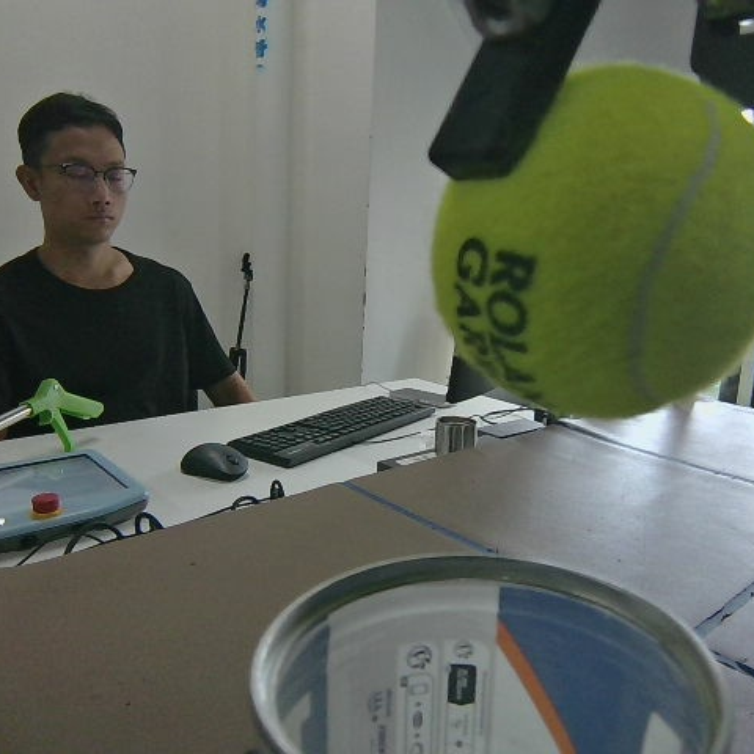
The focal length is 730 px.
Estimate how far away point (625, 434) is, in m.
1.06
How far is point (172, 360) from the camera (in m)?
1.52
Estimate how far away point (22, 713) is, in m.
0.41
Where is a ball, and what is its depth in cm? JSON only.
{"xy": [610, 275], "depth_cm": 14.7}
